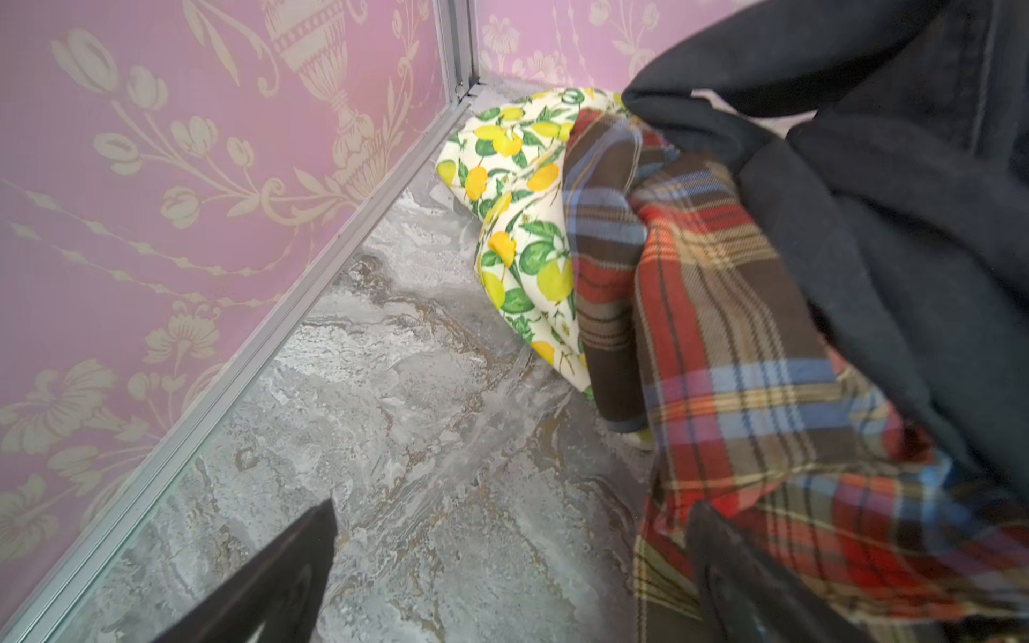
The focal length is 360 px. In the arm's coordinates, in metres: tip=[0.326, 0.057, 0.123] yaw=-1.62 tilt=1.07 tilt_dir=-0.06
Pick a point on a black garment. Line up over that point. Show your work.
Black garment: at (887, 197)
Spot straight below the gripper: (504, 553)
Offset right in the image: about 0.160 m
Offset up in the image: about 0.111 m
Image right, in the arm's axes = (cos(yaw), sin(yaw)) = (cos(-1.62), sin(-1.62)) = (-0.049, -0.999)
Image up, in the arm's axes = (-sin(yaw), cos(yaw)) = (0.999, -0.049)
Move = offset right * image right + offset up * image up = 0.160 * (-0.049, -0.999) + 0.111 * (0.999, -0.049) = (0.103, -0.165) m
Goal = tip + move = (0.326, 0.057) + (0.103, -0.165) = (0.429, -0.108) m
Length of the move = sqrt(0.103^2 + (-0.165)^2) = 0.195 m
Already lined up (within 0.02 m)? 0.195 >= 0.02, so no
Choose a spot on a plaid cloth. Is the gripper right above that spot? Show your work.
Plaid cloth: at (780, 436)
Spot straight below the gripper: (504, 553)
Offset right in the image: about 0.085 m
Offset up in the image: about 0.023 m
Image right, in the arm's axes = (cos(yaw), sin(yaw)) = (cos(-1.62), sin(-1.62)) = (-0.049, -0.999)
Image up, in the arm's axes = (-sin(yaw), cos(yaw)) = (0.999, -0.049)
Move = offset right * image right + offset up * image up = 0.085 * (-0.049, -0.999) + 0.023 * (0.999, -0.049) = (0.019, -0.086) m
Goal = tip + move = (0.326, 0.057) + (0.019, -0.086) = (0.345, -0.029) m
Length of the move = sqrt(0.019^2 + (-0.086)^2) = 0.088 m
Lined up (within 0.02 m)? 0.088 >= 0.02, so no
